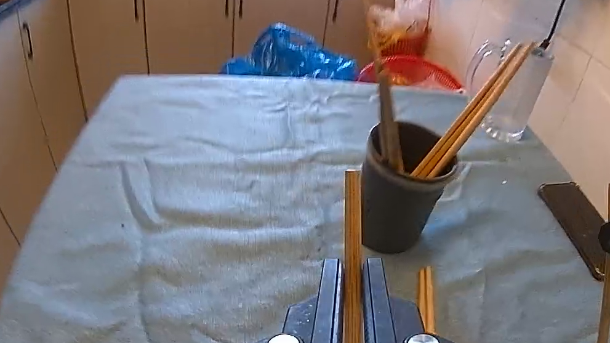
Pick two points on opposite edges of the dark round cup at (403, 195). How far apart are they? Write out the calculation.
Actual size ~ 12.4 cm
Edge pixels: (391, 253), (418, 125)
Apparent size = sqrt((418 - 391)**2 + (253 - 125)**2) = 131 px
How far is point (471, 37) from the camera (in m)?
1.033
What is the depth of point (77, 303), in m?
0.241
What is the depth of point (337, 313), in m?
0.092
